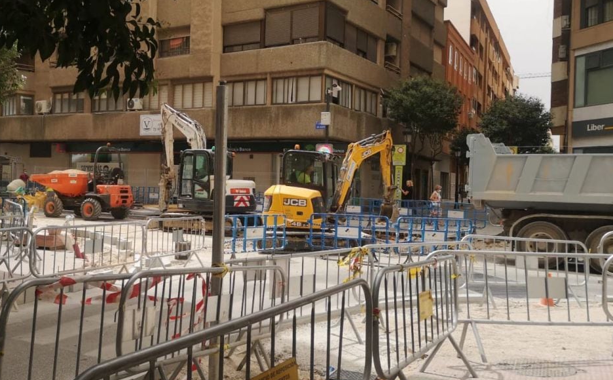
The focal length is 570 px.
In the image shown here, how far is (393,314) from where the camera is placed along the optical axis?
7.07 m

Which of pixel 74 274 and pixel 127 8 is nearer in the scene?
pixel 127 8

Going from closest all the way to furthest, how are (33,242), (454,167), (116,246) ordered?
(33,242)
(116,246)
(454,167)

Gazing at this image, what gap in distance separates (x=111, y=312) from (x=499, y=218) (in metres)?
10.1

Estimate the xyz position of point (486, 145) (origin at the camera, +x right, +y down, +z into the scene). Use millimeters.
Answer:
(4350, -1088, 13867)

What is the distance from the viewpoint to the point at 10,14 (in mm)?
4282

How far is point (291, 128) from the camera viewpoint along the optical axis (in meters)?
30.0

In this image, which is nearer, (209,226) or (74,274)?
(74,274)

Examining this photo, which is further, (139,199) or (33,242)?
(139,199)

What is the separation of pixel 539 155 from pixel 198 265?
8.14 m

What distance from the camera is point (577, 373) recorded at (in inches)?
216

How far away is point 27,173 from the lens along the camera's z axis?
131 feet

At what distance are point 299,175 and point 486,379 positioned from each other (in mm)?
12578

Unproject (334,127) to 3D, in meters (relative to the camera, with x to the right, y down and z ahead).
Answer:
(1.42, -3.21, 29.19)

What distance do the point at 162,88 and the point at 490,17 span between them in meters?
43.3

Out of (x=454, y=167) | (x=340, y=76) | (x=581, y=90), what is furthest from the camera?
(x=454, y=167)

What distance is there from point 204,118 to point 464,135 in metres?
19.2

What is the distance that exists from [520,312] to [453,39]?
40.7 m

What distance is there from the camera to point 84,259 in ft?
28.6

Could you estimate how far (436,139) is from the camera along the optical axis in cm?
3530

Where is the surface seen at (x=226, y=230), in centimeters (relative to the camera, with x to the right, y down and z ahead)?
(-219, 110, 1548)

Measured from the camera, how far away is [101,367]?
1950mm

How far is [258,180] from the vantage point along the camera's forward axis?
3263 centimetres
